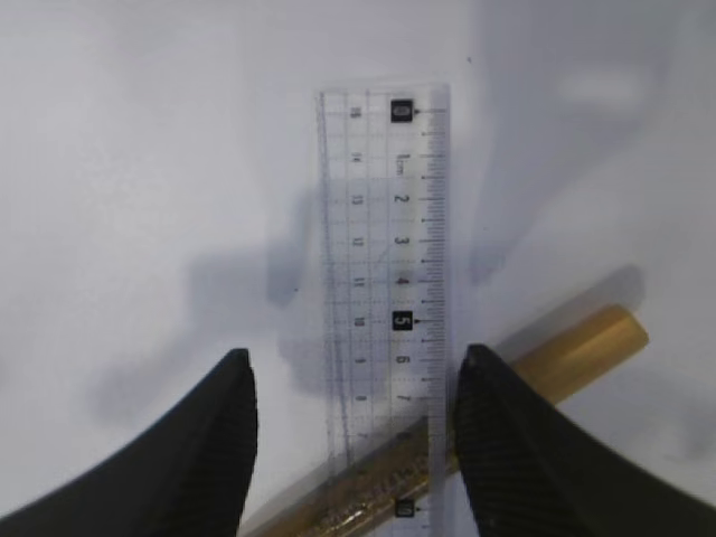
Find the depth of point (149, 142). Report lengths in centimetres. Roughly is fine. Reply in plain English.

Point (149, 142) is at a depth of 13 centimetres.

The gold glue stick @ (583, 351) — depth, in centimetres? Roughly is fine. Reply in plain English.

The estimated depth of the gold glue stick @ (583, 351) from the camera is 14 centimetres.

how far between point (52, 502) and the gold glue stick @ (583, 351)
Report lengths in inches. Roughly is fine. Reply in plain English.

The Euclidean distance from point (52, 502) to the gold glue stick @ (583, 351) measures 5 inches.

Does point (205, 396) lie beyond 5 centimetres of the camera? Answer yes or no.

Yes.

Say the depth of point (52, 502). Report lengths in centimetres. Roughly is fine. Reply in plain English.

From the lens, point (52, 502) is about 7 centimetres away.

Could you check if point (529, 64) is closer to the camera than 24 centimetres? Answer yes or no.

Yes.

